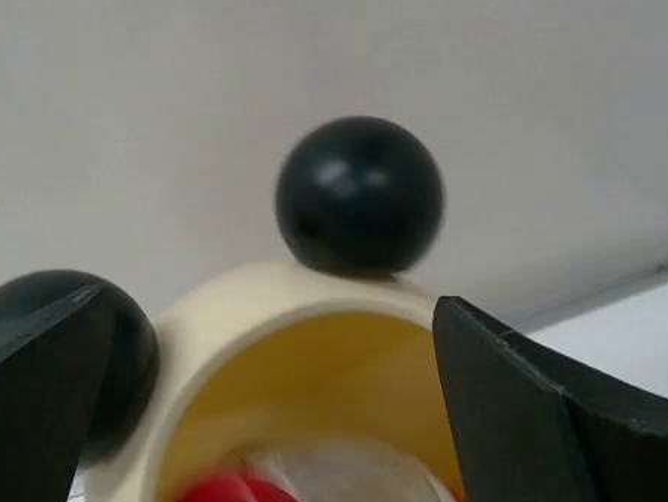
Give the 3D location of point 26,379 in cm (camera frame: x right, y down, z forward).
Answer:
(-5.4, 2.3, 10.1)

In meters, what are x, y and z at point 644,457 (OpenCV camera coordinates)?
(0.032, 0.021, 0.063)

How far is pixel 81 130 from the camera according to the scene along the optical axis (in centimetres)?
45.0

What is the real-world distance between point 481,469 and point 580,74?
1.675 ft

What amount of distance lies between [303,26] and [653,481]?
444 mm

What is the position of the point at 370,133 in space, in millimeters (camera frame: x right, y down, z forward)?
(14, -47, 238)

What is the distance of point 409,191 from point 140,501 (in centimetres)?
14.9

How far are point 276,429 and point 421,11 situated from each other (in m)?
0.36

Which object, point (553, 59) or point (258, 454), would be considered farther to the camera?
point (553, 59)

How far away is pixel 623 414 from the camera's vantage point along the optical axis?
0.08 meters

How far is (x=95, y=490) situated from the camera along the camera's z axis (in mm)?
214

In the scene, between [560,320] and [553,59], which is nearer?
[553,59]

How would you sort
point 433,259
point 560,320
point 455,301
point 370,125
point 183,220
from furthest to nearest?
point 560,320 > point 433,259 > point 183,220 > point 370,125 > point 455,301

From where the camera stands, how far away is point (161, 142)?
1.548 ft

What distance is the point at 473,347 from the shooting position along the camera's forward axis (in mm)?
121

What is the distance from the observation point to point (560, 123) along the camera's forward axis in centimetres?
56.5

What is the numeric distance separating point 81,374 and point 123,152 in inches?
14.77

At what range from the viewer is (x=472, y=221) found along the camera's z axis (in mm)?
598

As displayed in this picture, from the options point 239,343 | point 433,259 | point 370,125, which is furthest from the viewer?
point 433,259

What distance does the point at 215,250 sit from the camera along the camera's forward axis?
537mm

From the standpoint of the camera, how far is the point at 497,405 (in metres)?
0.11

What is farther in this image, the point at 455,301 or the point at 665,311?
the point at 665,311

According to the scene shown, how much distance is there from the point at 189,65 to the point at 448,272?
33.4 cm
